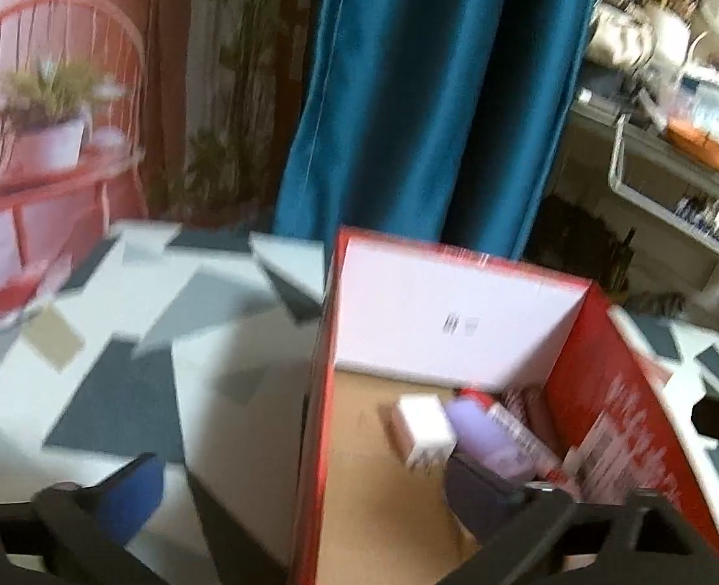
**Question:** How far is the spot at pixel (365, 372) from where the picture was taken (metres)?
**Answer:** Approximately 0.400 metres.

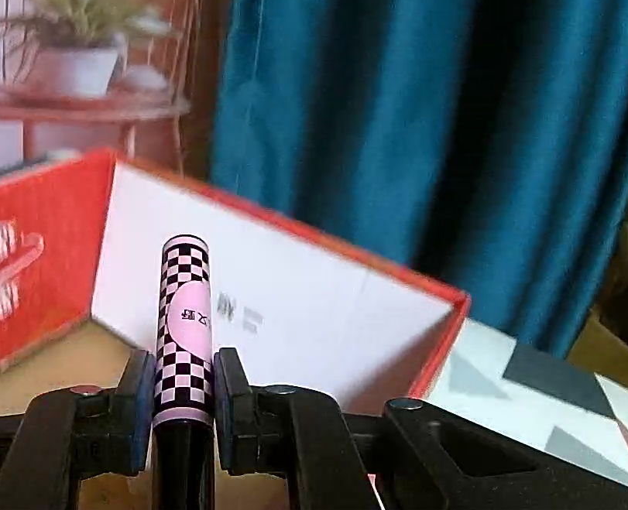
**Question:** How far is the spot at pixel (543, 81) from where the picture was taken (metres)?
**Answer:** Approximately 0.483 metres.

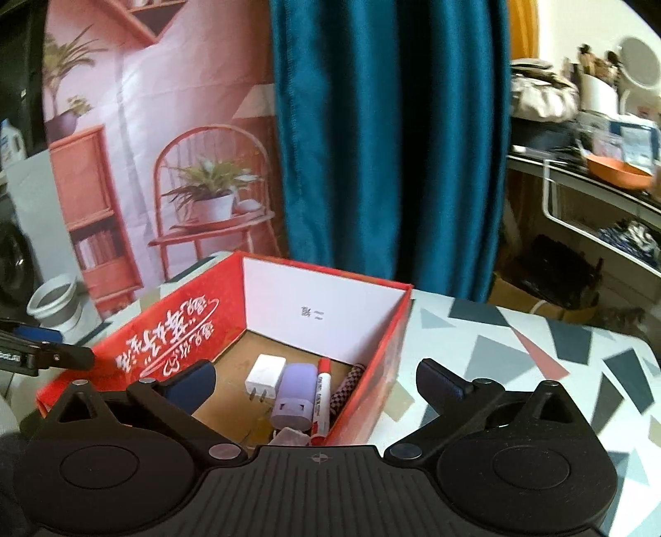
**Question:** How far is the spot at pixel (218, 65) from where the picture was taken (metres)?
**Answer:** Approximately 0.814 metres.

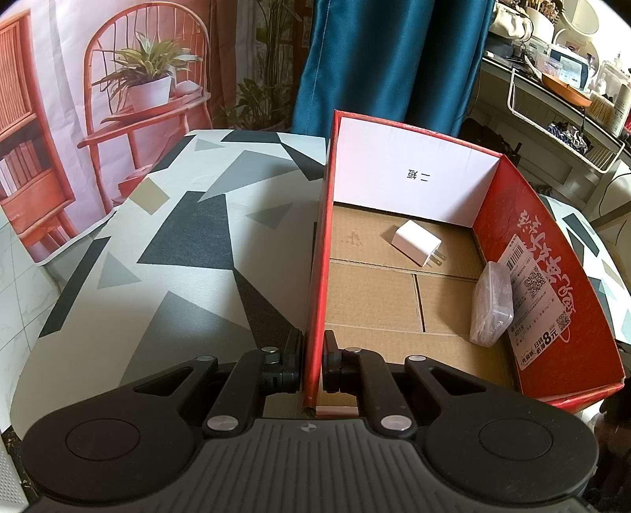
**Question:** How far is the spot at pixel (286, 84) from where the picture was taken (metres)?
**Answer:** Approximately 1.100 metres.

